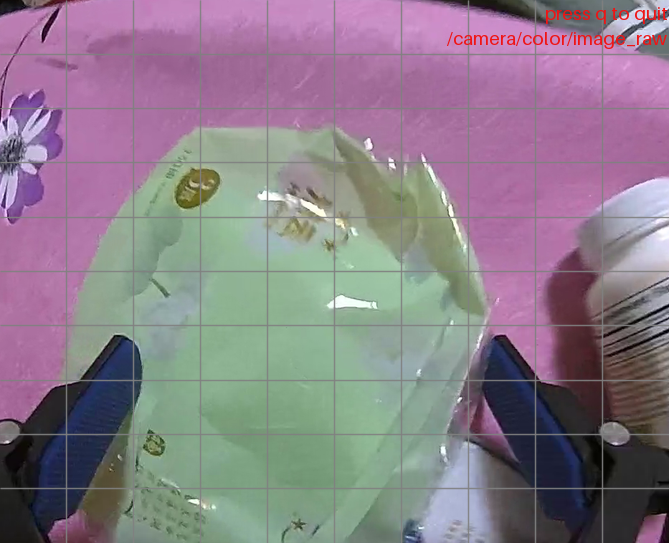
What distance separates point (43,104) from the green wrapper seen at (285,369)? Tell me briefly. Around 6.4 inches.
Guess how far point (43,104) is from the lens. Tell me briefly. Depth: 6.1 inches.
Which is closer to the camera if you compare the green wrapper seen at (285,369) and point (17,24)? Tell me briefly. I'd say the green wrapper seen at (285,369).
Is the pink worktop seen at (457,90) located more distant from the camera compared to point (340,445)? Yep
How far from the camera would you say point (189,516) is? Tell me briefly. 3.5 inches or so.
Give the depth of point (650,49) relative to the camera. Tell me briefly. That's 13.5 inches.
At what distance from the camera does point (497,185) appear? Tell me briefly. It's about 5.0 inches away.
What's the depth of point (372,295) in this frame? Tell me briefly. About 4.0 inches from the camera.
